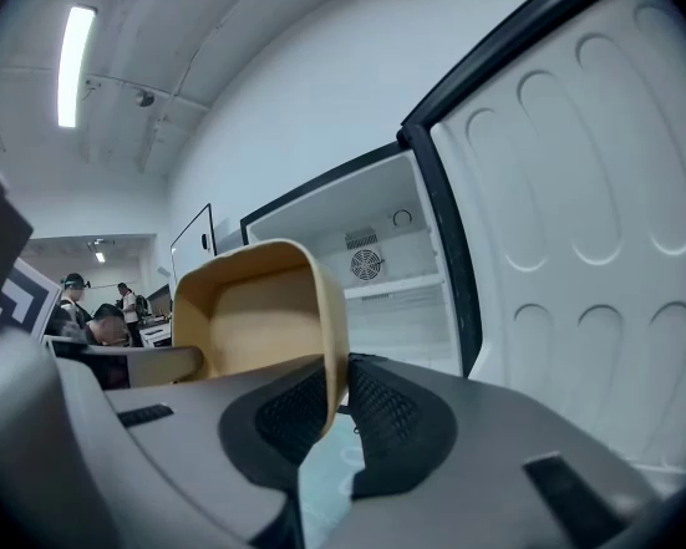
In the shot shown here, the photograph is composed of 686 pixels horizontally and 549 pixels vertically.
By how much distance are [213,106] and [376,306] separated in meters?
2.50

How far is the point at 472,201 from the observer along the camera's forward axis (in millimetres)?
148

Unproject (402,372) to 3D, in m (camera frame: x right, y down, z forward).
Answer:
(0.029, 0.048, 0.084)

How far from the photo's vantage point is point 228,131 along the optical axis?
3.889 ft

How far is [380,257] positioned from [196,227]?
1.55 meters

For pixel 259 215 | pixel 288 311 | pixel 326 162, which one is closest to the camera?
pixel 288 311

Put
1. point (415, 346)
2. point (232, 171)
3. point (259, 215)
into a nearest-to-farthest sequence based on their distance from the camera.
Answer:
1. point (259, 215)
2. point (415, 346)
3. point (232, 171)

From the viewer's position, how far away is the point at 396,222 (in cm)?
45.5

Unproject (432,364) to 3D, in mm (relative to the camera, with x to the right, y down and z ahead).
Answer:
(208, 212, 398)

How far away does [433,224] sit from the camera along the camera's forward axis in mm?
241

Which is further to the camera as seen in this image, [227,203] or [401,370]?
[227,203]

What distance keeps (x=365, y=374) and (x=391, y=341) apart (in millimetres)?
458

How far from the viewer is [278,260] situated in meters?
0.14

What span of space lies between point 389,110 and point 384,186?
0.66 metres

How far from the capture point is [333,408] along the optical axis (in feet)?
0.32

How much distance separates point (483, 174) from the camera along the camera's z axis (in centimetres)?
13.2

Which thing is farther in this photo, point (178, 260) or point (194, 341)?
point (178, 260)

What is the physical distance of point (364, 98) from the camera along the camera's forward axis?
0.68m

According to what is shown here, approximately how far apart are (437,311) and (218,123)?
7.281 ft

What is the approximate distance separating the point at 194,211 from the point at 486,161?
7.409 ft

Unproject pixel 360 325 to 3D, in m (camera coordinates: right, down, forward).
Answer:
(0.051, 0.151, 0.546)

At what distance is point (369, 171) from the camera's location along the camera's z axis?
10.45 inches
